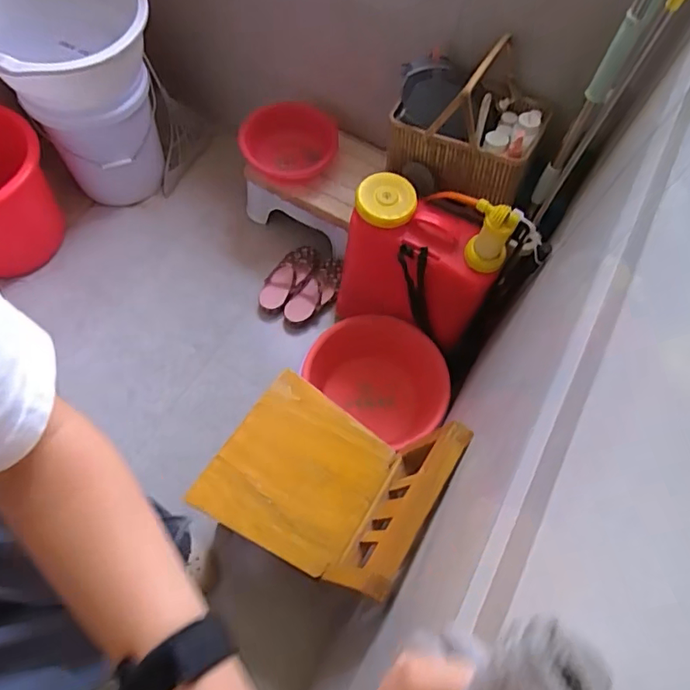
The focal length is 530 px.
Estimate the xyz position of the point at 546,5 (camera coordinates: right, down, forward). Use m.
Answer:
(0.409, -0.689, 1.076)

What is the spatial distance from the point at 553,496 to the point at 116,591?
0.993m

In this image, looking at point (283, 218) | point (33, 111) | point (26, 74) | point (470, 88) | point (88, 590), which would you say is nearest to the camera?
point (88, 590)

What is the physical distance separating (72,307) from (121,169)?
400 millimetres

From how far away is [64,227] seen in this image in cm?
162.8

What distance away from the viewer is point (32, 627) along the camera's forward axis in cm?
69.8

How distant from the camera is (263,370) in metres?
1.378

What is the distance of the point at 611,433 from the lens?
1.058 m

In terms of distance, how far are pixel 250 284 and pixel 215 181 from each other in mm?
351

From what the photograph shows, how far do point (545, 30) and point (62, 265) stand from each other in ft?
4.398

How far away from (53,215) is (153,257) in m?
0.280

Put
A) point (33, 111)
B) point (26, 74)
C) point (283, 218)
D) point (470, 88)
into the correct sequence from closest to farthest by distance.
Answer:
point (470, 88) → point (26, 74) → point (33, 111) → point (283, 218)

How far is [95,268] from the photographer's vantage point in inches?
59.15

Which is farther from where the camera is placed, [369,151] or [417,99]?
[369,151]

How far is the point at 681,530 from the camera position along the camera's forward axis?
0.960 metres

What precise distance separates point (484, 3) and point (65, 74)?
0.905 m

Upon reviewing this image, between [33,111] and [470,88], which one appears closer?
[470,88]

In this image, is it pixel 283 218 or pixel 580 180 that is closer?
pixel 580 180

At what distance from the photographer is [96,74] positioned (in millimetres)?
1150

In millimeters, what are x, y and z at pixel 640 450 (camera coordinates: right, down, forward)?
(575, 205, 1032)

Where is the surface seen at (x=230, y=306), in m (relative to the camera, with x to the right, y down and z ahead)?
(-0.317, -0.106, 1.474)

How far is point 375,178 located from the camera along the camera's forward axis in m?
1.114

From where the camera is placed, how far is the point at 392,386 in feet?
4.345
